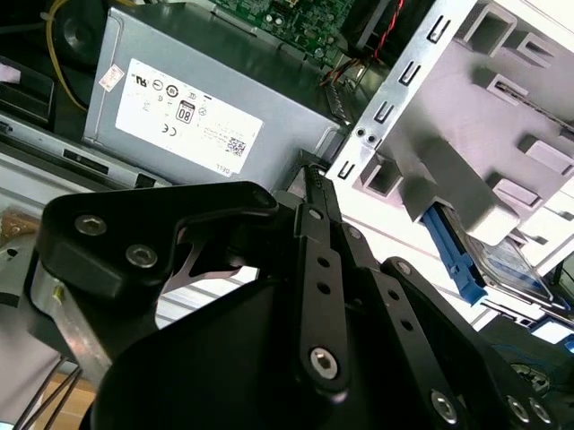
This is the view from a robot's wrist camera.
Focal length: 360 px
does the camera sit more than 5.2 inches from point (x=84, y=280)
Yes or no?
No.

How far off is point (x=393, y=150) from whoever took this picture? [inches]
14.5

Which is farther out, point (x=91, y=220) or point (x=551, y=21)?
point (x=551, y=21)

How much extra distance from the camera does point (x=171, y=141) have compared with point (x=313, y=271)? [inches]
4.8

